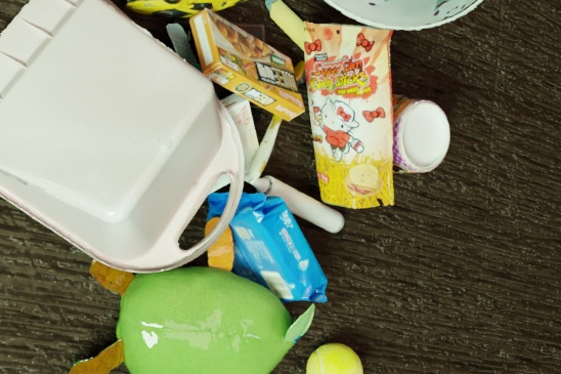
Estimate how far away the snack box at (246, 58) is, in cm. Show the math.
Edges: (191, 34), (303, 100)
Physical size ≈ 13.7 cm
Size in pixels = √((303 − 191)² + (100 − 34)²) = 130 px
Focal length ≈ 940 px
Depth = focal length × physical size ÷ size in pixels = 940 × 13.7 ÷ 130 = 99.1 cm
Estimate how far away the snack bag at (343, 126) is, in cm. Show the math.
Edges: (347, 25), (350, 208)
Physical size ≈ 20.8 cm
Size in pixels = √((350 − 347)² + (208 − 25)²) = 183 px
Depth = focal length × physical size ÷ size in pixels = 940 × 20.8 ÷ 183 = 106.8 cm
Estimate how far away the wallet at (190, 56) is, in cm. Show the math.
Edges: (164, 29), (262, 29)
Physical size ≈ 10.8 cm
Size in pixels = 262 − 164 = 98 px
Depth = focal length × physical size ÷ size in pixels = 940 × 10.8 ÷ 98 = 103.6 cm
